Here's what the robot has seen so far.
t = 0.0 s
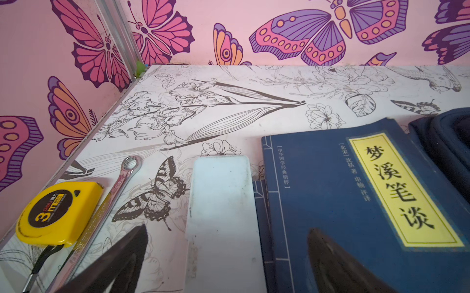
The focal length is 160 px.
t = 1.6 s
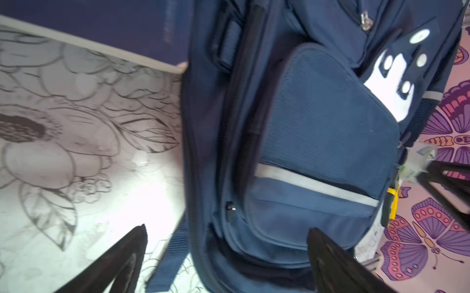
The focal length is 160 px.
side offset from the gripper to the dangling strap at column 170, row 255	left: 2.1 inches
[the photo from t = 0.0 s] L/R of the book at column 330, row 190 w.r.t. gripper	right
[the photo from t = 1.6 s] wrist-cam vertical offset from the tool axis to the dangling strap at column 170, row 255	down: 3.0 inches
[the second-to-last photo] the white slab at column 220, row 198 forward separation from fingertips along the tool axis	2.2 inches
